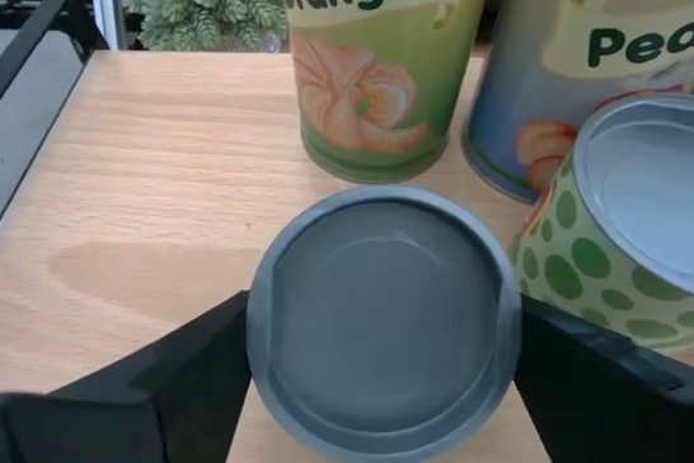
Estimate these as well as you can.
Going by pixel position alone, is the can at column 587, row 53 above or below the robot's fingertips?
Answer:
above
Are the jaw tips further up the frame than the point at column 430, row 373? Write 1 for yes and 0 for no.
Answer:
1
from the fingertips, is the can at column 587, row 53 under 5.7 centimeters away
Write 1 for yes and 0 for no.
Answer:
0
